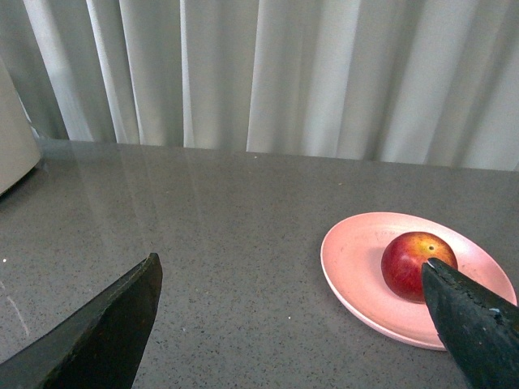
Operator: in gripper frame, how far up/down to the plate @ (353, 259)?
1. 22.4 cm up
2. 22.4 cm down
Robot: 2
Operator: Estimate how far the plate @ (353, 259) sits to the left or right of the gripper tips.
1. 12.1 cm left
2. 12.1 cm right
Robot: 2
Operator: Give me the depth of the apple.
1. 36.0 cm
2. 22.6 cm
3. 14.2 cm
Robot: 1
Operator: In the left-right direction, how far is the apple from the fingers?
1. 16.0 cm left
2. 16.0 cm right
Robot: 2
